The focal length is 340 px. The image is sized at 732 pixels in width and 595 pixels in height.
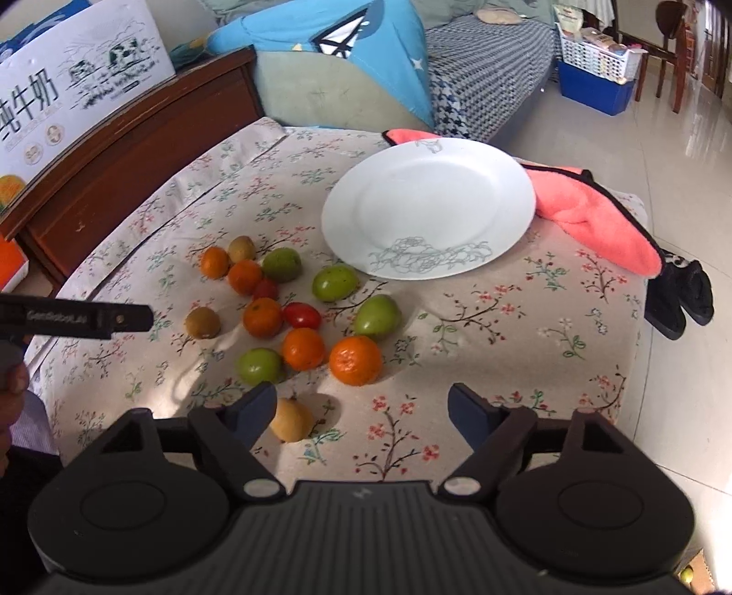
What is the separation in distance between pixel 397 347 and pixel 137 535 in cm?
20.9

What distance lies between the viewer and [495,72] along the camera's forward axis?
634 mm

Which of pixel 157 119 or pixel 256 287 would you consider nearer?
pixel 256 287

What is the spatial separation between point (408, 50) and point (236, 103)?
311 mm

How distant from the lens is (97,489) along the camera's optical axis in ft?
0.143

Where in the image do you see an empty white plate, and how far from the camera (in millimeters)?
(425,206), 313 millimeters

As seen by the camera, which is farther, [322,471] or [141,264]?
[141,264]

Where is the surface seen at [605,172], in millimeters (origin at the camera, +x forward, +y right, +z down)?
(832, 794, -440)

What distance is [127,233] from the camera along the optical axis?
1.265ft

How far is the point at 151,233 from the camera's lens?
1.354 feet

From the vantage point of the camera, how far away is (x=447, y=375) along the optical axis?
0.216 meters

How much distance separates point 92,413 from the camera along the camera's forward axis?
0.244 meters

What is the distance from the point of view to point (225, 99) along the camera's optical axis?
0.466 meters

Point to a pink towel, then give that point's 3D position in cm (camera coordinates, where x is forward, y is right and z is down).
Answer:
(594, 214), at (23.4, 20.1, -8.0)

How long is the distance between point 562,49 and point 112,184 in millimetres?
1836

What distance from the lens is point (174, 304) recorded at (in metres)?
0.310

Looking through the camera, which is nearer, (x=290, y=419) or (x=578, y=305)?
(x=290, y=419)

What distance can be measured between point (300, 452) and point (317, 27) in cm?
52.1

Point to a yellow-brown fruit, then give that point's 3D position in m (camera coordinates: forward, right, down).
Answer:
(291, 420), at (0.195, -0.042, 0.068)

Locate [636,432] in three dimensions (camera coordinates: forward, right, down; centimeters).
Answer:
(41.5, 47.6, 21.4)
